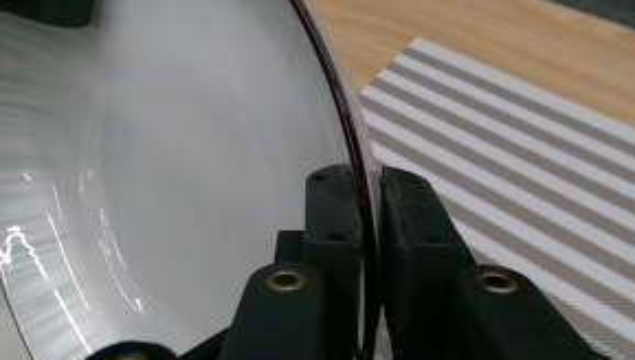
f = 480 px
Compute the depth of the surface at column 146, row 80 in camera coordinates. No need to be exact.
6 in
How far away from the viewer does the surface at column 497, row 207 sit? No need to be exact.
12 in
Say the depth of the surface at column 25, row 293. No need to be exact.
8 in
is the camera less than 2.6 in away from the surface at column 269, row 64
No
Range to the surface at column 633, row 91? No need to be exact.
14 in
